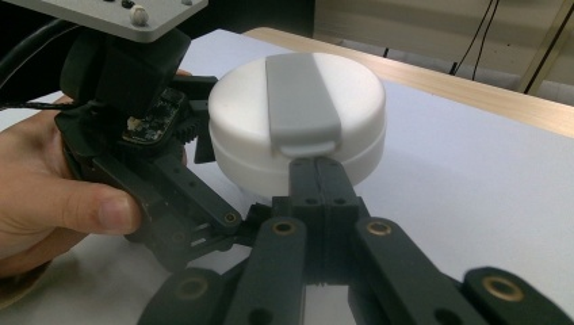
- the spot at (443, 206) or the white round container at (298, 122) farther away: the spot at (443, 206)
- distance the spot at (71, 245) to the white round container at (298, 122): 15.9 cm
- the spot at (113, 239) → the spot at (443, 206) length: 24.5 cm
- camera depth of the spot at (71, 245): 16.6 cm
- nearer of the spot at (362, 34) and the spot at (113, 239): the spot at (113, 239)
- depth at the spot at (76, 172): 13.6 cm
